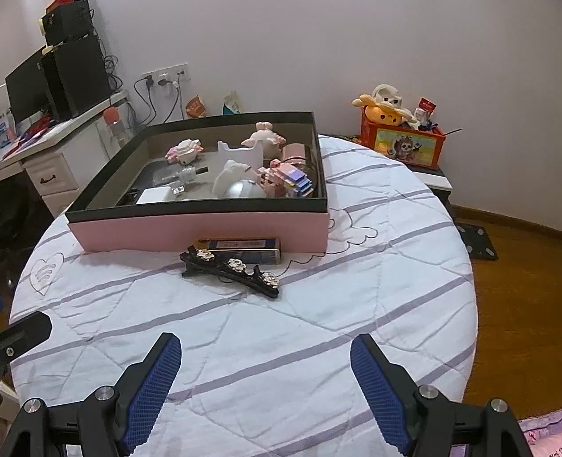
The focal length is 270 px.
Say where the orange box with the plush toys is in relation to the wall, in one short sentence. The orange box with the plush toys is next to the wall.
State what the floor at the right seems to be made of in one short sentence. The floor seems to be made of wood.
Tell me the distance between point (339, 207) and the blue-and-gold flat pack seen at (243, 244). Approximately 121 mm.
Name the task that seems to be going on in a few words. Sorting small items into a box
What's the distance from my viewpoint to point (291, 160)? Maybe 291 mm.
